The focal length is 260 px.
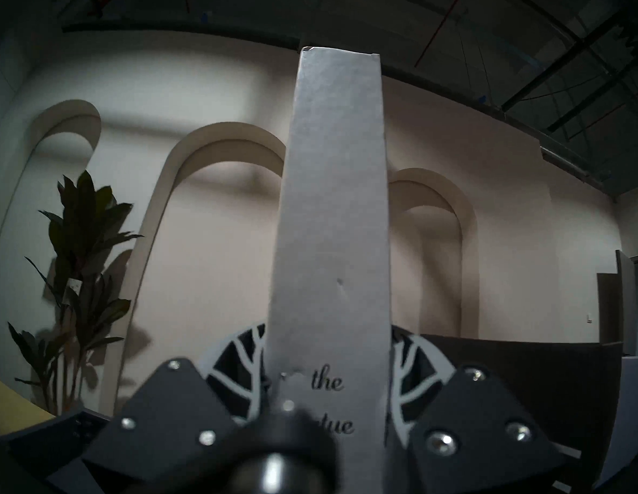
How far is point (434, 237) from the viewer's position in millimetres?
1883

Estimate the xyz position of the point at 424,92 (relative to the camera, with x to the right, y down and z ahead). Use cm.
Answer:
(86.1, -127.2, 200.5)

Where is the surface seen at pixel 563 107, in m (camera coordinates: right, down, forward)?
(3.484, -1.999, 2.939)

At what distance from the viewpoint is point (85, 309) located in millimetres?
1117

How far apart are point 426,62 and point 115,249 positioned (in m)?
4.314

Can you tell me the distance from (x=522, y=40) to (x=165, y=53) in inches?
167.74

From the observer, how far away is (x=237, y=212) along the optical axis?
1.669 metres

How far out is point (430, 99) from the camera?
199.7cm

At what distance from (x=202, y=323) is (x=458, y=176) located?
1976mm

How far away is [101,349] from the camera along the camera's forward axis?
1170mm

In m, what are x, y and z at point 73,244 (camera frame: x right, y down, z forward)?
(-1.145, -0.011, 1.063)

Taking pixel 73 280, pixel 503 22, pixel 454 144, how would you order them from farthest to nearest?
pixel 503 22
pixel 454 144
pixel 73 280

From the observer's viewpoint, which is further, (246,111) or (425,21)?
(425,21)

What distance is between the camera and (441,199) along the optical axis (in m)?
1.980

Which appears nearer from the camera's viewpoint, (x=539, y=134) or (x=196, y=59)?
(x=196, y=59)

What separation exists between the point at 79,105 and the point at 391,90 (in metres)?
2.331

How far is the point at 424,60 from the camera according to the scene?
11.184 ft

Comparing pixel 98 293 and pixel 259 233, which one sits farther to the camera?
pixel 259 233

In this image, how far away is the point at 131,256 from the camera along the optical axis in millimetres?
1329

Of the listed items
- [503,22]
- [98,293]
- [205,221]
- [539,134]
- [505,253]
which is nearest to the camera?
[98,293]

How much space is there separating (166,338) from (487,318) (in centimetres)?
195.5

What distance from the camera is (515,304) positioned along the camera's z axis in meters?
1.631

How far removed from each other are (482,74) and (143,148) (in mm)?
4408
